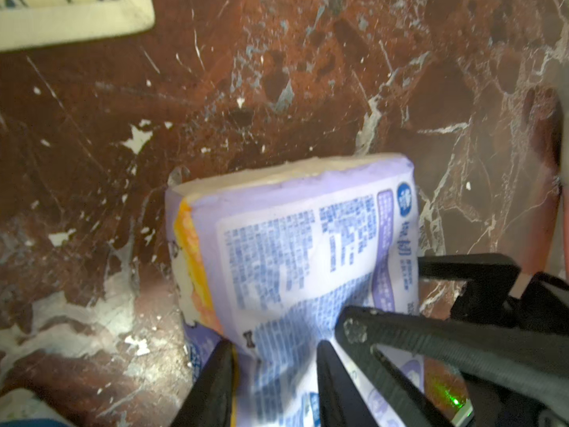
Distance from camera: which is greater, the point at <142, 186> or the point at <276, 393>?
point at <142, 186>
What's the depth to the point at <219, 412> in centimetres? No need to be exact. Leave out the unit.
7
How far is the point at <400, 248> to the point at <383, 145> in centimetres? No need to be exact. Leave out the unit.
9
how far away is the point at <340, 77> from the camera in this shot
Report lengths in centimetres. No need to be exact. Leave out the unit.
16
